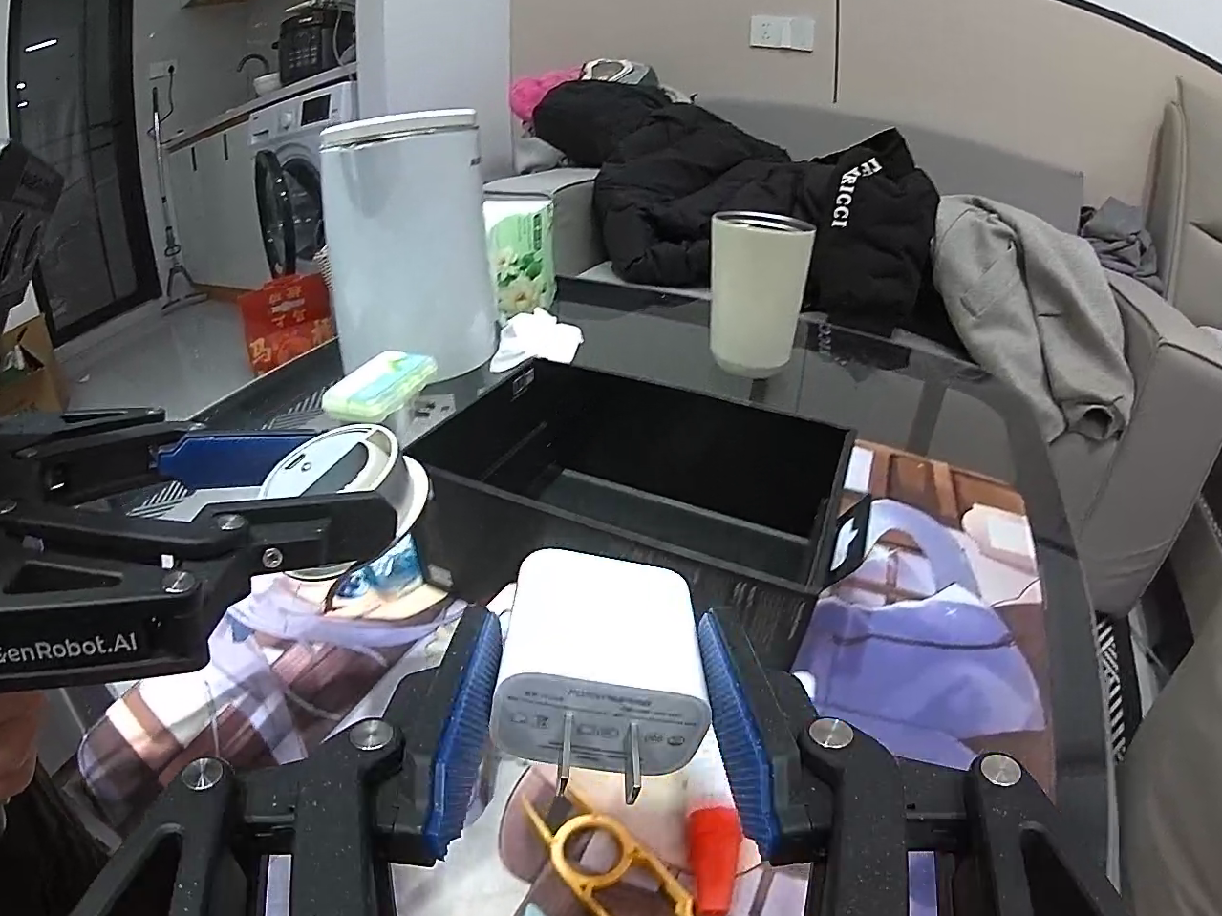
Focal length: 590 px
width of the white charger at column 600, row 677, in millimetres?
38
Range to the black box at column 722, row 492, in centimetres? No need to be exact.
29
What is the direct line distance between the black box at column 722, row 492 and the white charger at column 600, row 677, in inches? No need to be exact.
8
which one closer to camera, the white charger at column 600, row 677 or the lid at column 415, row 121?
white charger
